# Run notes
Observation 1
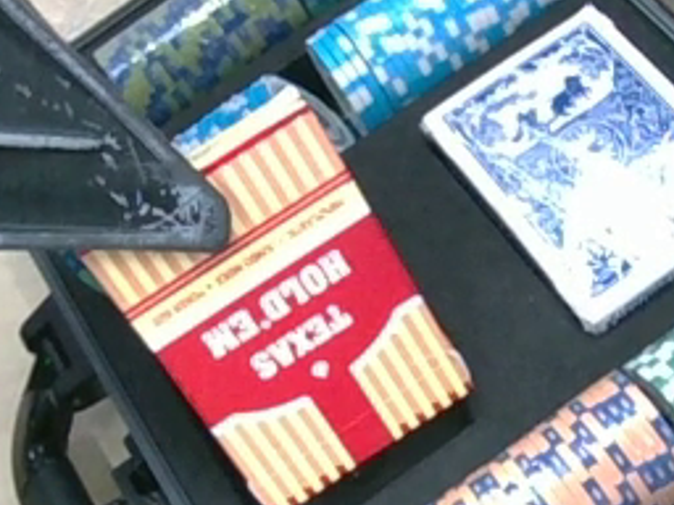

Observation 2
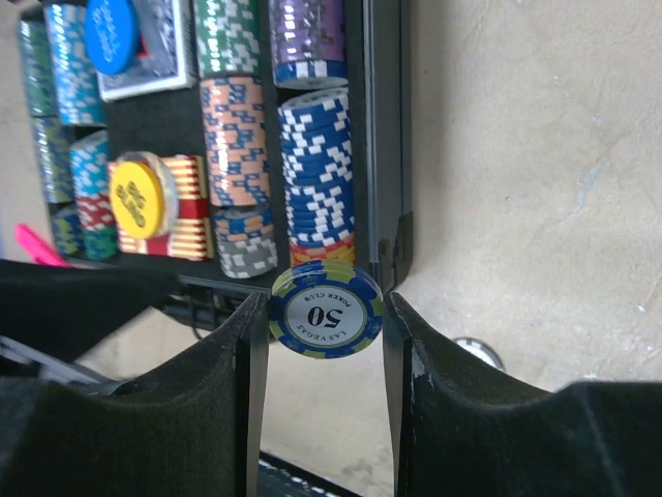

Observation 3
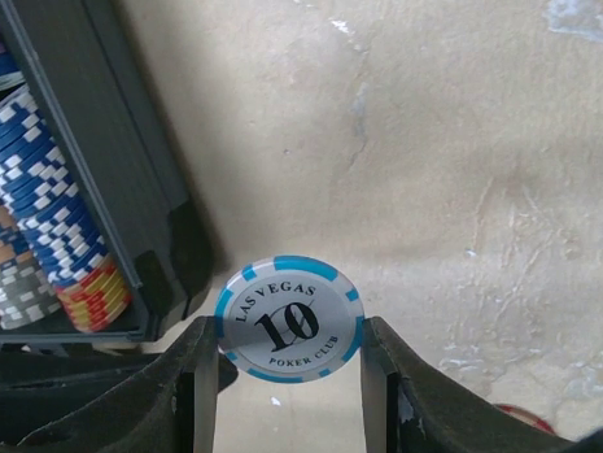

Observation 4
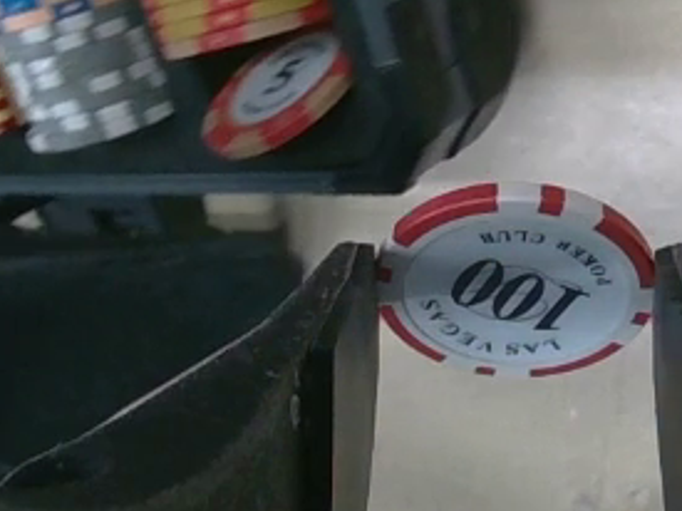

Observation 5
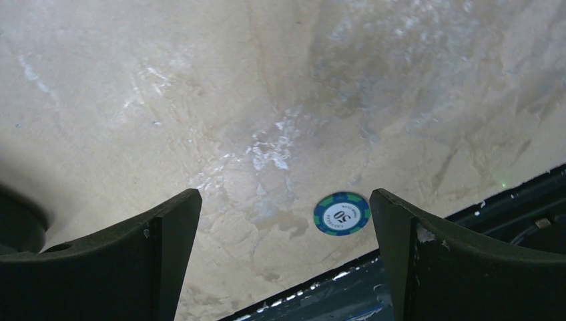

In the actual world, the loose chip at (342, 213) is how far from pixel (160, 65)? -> about 14.5 centimetres
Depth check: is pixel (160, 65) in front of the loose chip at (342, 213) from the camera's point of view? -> yes
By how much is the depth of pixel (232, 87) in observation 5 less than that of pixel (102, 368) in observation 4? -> 4.1 centimetres
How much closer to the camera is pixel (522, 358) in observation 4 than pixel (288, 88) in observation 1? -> 22.6 centimetres
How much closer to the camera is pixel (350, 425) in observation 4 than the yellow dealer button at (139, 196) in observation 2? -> 16.9 centimetres
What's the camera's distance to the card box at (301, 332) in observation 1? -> about 29.3 centimetres
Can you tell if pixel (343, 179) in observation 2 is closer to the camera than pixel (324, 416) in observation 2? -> yes
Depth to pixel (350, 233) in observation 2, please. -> about 23.0 centimetres
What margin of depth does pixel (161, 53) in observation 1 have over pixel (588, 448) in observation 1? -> about 11.2 centimetres
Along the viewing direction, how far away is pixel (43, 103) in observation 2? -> about 34.8 centimetres
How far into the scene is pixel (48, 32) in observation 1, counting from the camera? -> about 26.6 centimetres
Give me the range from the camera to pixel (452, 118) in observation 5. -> about 16.6 centimetres
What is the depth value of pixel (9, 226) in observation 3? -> about 24.9 centimetres
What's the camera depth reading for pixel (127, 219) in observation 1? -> about 27.7 centimetres
